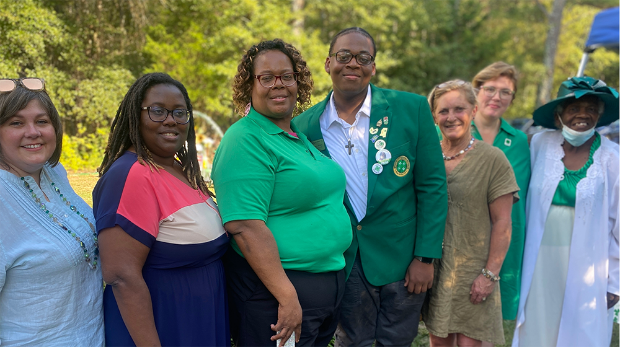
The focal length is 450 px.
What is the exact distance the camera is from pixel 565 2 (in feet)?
59.3

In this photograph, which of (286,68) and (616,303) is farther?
(616,303)

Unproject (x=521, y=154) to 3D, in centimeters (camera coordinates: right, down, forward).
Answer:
(171, -15, 366)

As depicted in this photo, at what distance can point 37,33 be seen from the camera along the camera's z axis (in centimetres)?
351

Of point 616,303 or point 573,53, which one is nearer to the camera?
point 616,303

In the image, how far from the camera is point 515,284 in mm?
3521

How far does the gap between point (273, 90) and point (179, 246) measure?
2.88ft

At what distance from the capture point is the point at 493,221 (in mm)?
3094

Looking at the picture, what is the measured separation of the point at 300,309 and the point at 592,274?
246 cm

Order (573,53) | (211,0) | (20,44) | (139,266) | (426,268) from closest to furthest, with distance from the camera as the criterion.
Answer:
(139,266)
(426,268)
(20,44)
(211,0)
(573,53)

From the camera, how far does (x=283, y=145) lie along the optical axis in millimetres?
2229

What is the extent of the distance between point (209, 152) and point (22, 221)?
2536mm

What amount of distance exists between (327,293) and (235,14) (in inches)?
213

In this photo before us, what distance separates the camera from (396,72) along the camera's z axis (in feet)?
52.1

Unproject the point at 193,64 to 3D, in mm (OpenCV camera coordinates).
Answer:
(-1333, -1248, 5211)

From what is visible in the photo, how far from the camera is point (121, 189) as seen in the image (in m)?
1.87

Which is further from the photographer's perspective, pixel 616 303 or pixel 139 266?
pixel 616 303

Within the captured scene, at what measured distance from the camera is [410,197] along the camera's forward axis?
9.27 feet

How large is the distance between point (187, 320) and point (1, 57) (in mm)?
2630

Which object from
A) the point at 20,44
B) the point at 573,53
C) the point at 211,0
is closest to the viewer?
the point at 20,44

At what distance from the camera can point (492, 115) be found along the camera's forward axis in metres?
3.82

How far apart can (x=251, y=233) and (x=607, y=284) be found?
9.50ft

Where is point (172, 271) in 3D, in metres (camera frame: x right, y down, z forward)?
(-0.61, 0.44, 2.01)
